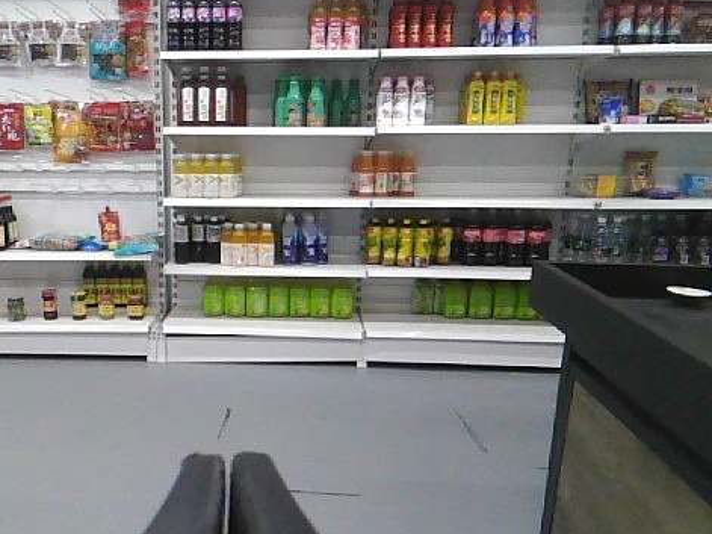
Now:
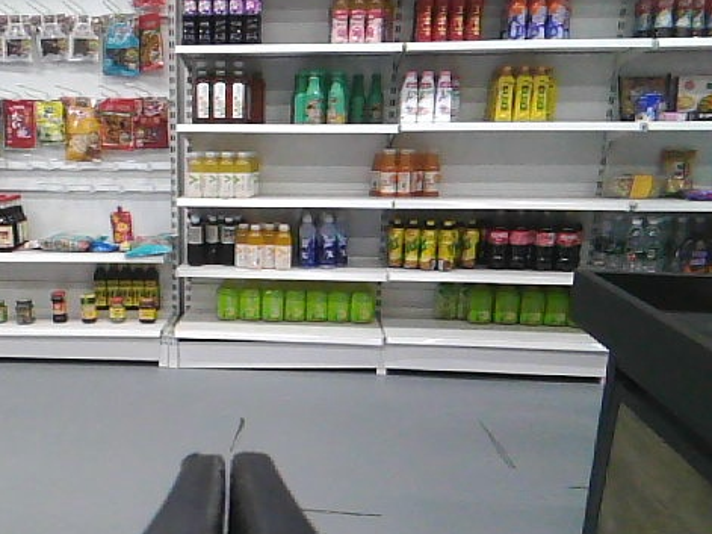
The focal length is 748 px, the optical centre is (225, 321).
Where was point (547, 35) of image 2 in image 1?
[515, 42]
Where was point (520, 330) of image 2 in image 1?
[494, 323]
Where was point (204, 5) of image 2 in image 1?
[188, 12]
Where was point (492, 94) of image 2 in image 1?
[463, 98]
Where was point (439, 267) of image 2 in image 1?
[415, 263]
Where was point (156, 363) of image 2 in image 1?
[145, 358]
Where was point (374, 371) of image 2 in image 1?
[354, 364]
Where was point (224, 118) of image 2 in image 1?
[208, 121]
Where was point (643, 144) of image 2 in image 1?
[607, 145]
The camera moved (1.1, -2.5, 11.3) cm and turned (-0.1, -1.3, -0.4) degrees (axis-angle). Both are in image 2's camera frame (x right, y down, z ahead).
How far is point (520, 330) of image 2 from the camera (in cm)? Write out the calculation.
Match in image 1: (494, 323)
Lens distortion: small
With the camera's turn undone = (494, 323) rotated by (0.1, 1.3, 0.4) degrees = (513, 324)
Disparity in x = 513 - 520 = -7 px, too small to triangulate
Estimated depth ≈ 307.6 cm
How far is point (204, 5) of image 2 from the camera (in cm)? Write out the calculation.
Match in image 1: (188, 12)
Lens distortion: small
With the camera's turn undone = (188, 12) rotated by (0.1, 1.3, 0.4) degrees = (207, 11)
Disparity in y = 11 - 5 = 6 px, too small to triangulate
Estimated depth ≈ 285.6 cm
